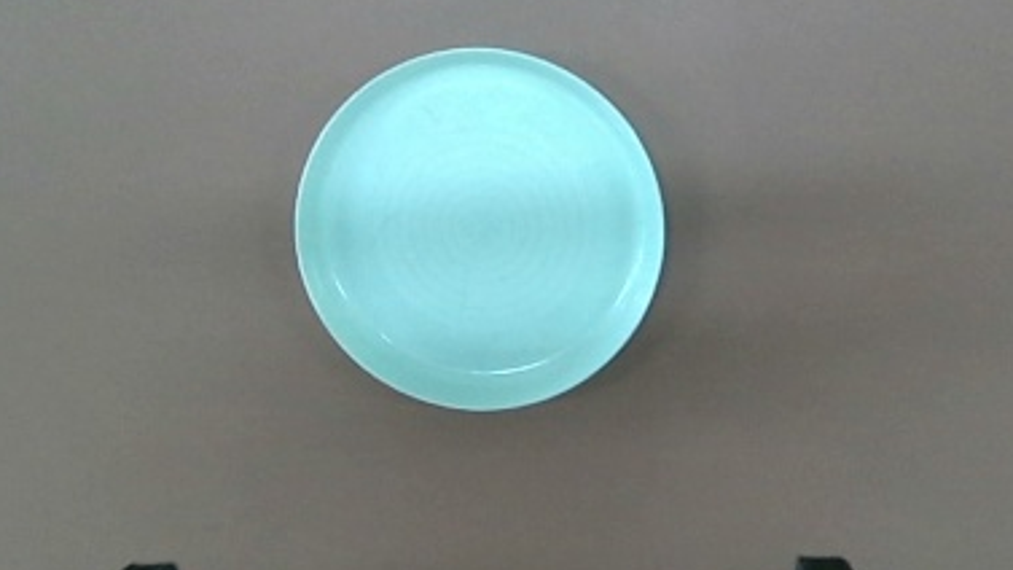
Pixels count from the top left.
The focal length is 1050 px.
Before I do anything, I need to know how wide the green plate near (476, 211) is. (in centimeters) Maybe 18.6 centimeters.
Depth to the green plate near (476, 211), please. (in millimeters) I'd say 533 millimeters.
